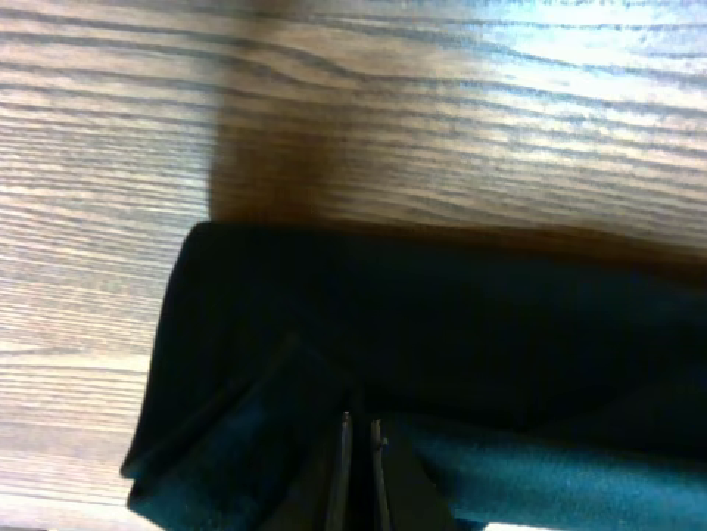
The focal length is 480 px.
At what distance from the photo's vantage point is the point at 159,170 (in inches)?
6.61

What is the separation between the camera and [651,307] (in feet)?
0.58

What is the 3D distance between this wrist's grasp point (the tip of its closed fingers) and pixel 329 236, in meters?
0.09

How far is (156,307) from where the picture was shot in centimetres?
21.6

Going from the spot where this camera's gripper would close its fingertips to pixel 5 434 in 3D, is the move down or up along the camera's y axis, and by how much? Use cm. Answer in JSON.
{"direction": "down", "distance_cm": 7.3}

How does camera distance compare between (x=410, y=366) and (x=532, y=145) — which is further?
(x=410, y=366)

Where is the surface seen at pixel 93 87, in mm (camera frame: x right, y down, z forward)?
(-80, -55, 149)

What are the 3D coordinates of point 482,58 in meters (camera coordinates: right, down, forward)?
(0.037, -0.059, 0.135)

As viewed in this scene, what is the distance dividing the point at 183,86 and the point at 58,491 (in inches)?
14.06

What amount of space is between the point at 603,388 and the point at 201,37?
0.18 metres

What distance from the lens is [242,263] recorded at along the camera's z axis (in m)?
0.17

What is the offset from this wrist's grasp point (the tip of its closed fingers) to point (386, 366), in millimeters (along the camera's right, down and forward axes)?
(10, 3, 78)

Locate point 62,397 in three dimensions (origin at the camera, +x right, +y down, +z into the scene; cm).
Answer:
(-16.5, 7.5, 27.3)

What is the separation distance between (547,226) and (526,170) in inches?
1.03

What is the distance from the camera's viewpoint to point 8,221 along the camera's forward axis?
0.19m

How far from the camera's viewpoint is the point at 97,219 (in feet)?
0.60

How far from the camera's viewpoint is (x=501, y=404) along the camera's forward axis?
6.78 inches

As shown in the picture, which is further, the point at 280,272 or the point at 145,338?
the point at 145,338

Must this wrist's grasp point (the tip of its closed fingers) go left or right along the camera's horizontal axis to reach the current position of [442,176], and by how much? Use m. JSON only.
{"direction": "right", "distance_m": 0.029}

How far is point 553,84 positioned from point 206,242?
12.3 cm

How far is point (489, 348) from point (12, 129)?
0.596 ft

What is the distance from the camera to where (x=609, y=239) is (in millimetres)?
174

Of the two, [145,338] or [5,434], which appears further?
[5,434]

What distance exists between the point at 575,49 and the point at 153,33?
0.12m

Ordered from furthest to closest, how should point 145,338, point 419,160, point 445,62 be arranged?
point 145,338
point 419,160
point 445,62

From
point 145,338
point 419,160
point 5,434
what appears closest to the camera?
point 419,160

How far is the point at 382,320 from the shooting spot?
0.576ft
